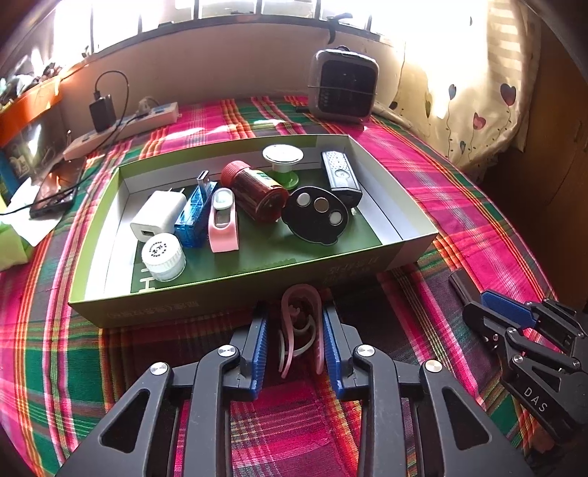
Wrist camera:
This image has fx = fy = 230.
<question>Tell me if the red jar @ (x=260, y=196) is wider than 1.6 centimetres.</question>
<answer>Yep.</answer>
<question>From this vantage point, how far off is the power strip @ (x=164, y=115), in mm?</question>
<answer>296 millimetres.</answer>
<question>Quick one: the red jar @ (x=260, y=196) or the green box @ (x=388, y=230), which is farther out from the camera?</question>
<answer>The green box.</answer>
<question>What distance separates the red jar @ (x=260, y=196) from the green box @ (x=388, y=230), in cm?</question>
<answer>10.9 centimetres.</answer>
